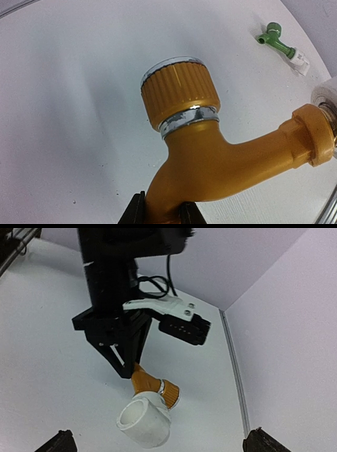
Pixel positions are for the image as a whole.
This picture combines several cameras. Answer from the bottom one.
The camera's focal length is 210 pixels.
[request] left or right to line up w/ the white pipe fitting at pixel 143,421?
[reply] left
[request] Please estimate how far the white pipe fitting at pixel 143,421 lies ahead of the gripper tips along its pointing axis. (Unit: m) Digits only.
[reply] 0.055
